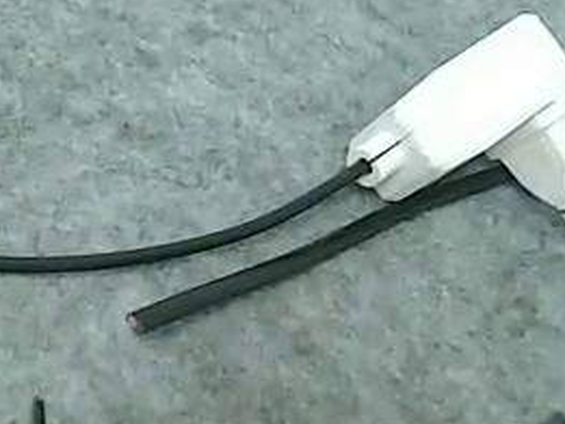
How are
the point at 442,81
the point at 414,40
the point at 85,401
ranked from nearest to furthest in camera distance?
the point at 85,401
the point at 442,81
the point at 414,40

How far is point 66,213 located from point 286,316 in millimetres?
53

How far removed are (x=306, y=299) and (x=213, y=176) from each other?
0.04 metres

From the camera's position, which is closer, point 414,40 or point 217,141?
point 217,141

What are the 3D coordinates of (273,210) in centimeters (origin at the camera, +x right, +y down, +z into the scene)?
(-0.2, 0.0, 22.1)

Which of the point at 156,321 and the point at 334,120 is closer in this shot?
the point at 156,321

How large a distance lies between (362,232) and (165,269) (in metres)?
0.05

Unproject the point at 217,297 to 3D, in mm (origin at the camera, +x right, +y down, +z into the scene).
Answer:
(-13, 18, 200)

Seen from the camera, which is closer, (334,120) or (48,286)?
(48,286)

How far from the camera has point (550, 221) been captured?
0.866 feet

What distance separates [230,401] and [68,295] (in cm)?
4.0

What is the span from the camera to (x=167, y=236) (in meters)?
0.21

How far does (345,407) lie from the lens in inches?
8.21

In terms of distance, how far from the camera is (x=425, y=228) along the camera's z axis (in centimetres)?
24.5

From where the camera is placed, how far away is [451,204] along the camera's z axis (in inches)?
9.94

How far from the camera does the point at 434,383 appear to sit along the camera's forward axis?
221 millimetres

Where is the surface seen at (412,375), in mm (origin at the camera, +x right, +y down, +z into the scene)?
(28, 36, 220)

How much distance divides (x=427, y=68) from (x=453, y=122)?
5.3cm

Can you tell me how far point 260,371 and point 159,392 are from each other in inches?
0.93

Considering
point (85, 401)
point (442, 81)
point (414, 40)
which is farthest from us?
point (414, 40)

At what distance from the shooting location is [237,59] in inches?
9.79

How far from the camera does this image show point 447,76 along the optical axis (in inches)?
9.04

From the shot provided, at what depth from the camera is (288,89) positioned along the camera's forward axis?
25.1 cm
